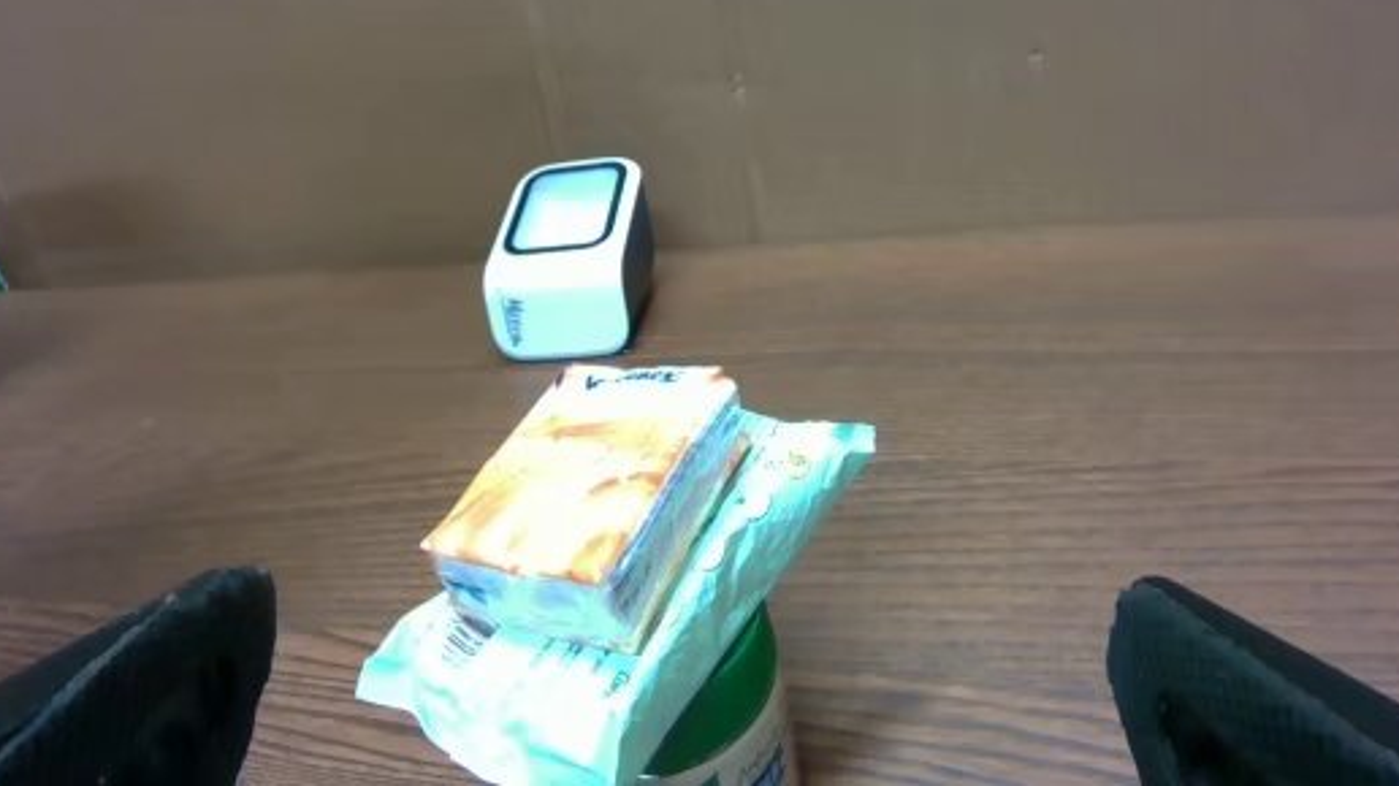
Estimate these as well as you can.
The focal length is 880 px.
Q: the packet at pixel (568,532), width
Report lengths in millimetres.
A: Close to 54mm.
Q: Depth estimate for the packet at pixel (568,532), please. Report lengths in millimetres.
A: Roughly 194mm from the viewpoint.
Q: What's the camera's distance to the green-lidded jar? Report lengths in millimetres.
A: The camera is 215mm from the green-lidded jar.
